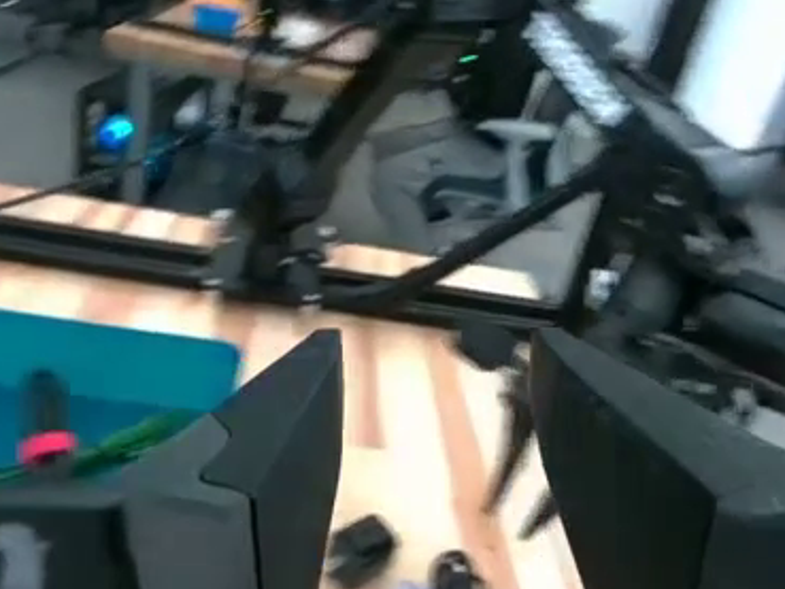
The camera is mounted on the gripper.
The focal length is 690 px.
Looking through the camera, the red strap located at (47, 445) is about 46 centimetres away.
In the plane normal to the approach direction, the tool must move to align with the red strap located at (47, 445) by 24 centimetres to the left and 23 centimetres down.
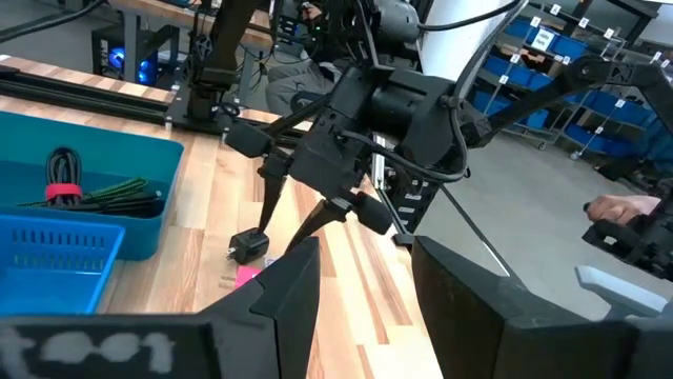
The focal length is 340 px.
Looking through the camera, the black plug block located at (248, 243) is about 42 centimetres away.
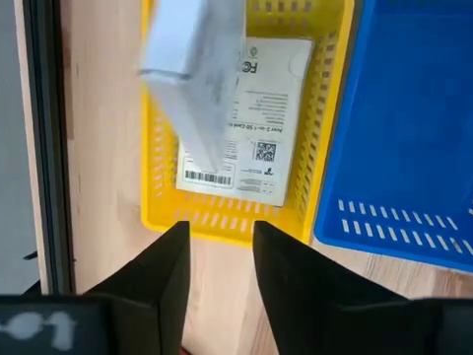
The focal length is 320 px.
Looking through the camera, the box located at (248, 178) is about 24 centimetres away.
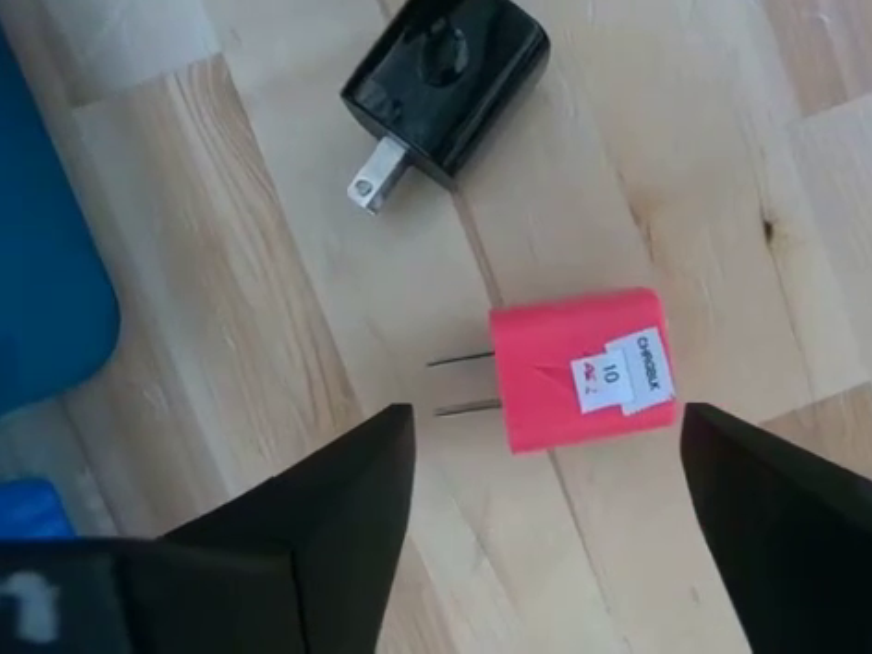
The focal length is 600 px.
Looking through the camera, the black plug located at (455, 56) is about 13 centimetres away.
